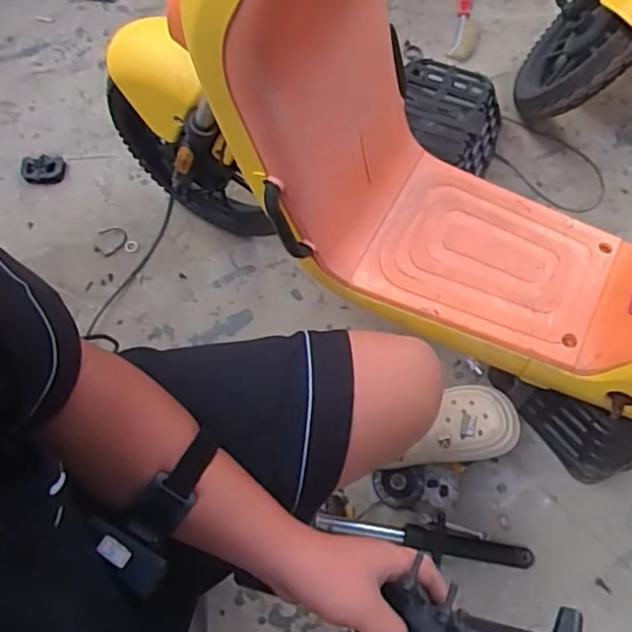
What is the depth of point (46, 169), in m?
1.248
